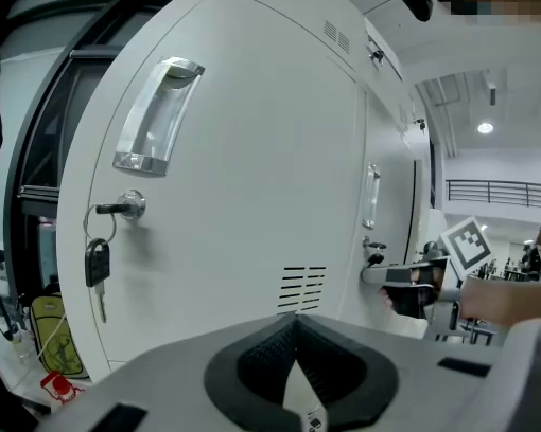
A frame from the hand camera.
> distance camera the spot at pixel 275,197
157 millimeters from the camera.
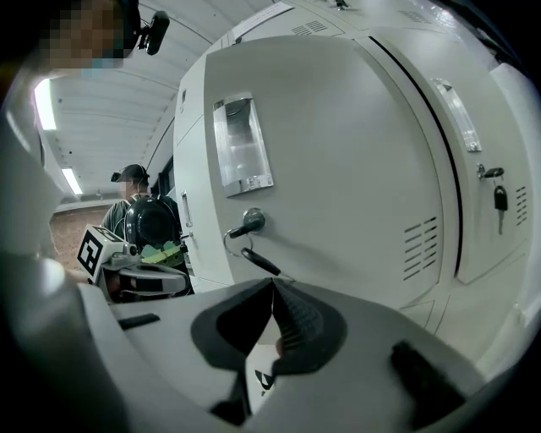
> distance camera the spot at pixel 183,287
159 millimeters from the camera.
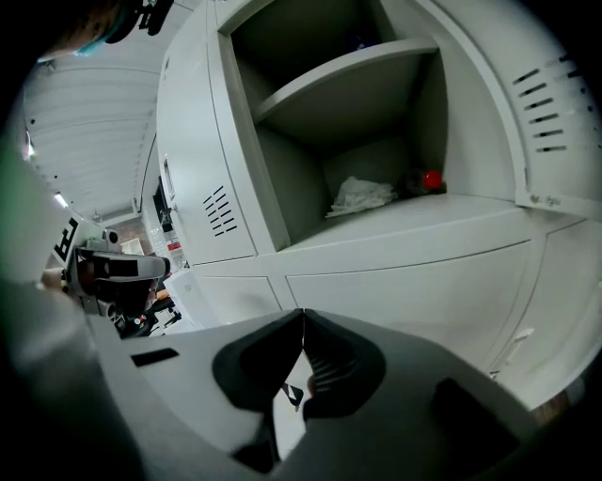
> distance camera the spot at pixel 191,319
985 millimeters from the camera.
